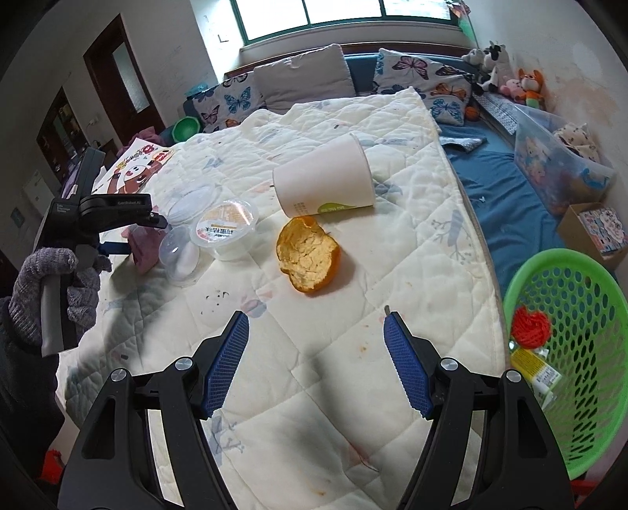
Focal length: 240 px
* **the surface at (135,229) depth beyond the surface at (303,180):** 0.060 meters.
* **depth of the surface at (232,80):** 1.291 meters.
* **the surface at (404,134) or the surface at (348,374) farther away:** The surface at (404,134).
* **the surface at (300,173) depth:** 0.205 meters.
